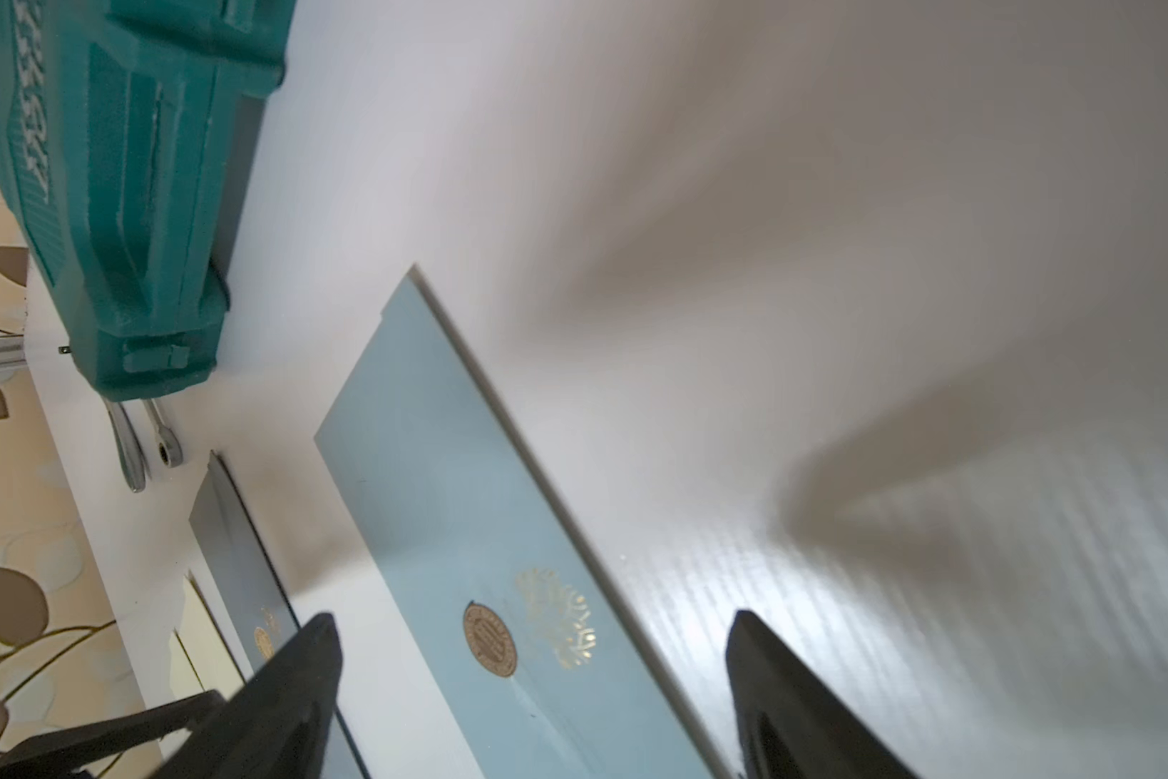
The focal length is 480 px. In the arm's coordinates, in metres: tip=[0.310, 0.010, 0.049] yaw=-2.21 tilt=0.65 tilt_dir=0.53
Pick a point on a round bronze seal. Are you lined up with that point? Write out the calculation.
Round bronze seal: pixel (483, 627)
Going straight down, the gripper lands at: (630, 532)
Gap right in the image ≈ -0.056 m
Gap up in the image ≈ -0.057 m
Image right, in the arm's axes = (cos(yaw), sin(yaw)) = (cos(-2.21), sin(-2.21)) = (-0.597, -0.803)
Image up, in the arm's axes = (-sin(yaw), cos(yaw)) = (0.803, -0.597)
Move = gap right × image right + gap up × image up = -0.056 × (-0.597, -0.803) + (-0.057) × (0.803, -0.597) = (-0.012, 0.079) m
Goal = tip + move = (0.310, 0.010) + (-0.012, 0.079) = (0.298, 0.089) m
Distance to move = √((-0.012)² + 0.079²) = 0.080 m
Lined up (within 0.02 m)? 0.080 ≥ 0.02, so no
